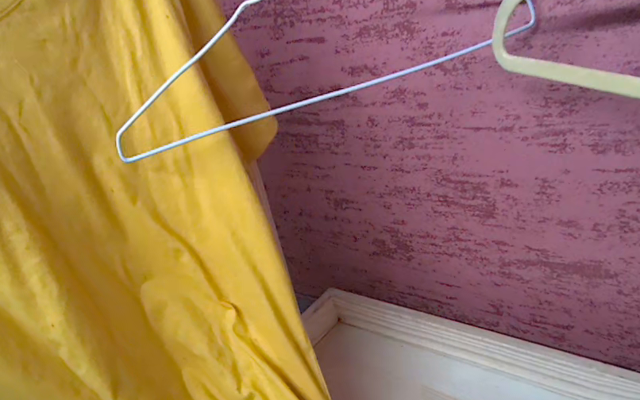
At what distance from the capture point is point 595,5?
480 mm

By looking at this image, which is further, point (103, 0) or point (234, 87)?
point (234, 87)

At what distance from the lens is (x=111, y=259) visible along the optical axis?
1.526ft

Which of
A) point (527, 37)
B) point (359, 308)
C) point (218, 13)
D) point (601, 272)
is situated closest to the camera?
point (218, 13)

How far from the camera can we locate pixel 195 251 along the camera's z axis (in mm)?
491

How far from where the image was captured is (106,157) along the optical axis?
0.460m

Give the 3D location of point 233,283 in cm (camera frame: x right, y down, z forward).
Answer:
(-8.1, 7.4, 48.6)

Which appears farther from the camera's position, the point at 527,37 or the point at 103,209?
the point at 527,37

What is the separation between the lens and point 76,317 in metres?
0.428

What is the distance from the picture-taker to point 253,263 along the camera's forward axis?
474mm

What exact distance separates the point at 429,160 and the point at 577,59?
190 mm

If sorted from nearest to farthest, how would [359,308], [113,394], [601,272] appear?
[113,394] < [601,272] < [359,308]

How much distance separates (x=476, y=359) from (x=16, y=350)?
49.9cm

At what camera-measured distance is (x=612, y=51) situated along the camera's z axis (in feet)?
1.592

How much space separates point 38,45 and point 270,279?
0.253m

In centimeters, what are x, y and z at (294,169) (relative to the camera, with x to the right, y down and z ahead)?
(-4.0, -3.8, 79.7)

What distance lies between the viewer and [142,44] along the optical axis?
0.455 meters

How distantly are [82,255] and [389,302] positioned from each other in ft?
1.563

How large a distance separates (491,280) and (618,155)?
0.209m

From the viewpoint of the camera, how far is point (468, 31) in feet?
1.821

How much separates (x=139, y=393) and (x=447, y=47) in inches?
17.31

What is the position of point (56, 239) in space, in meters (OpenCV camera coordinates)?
(-0.217, 0.032, 0.434)
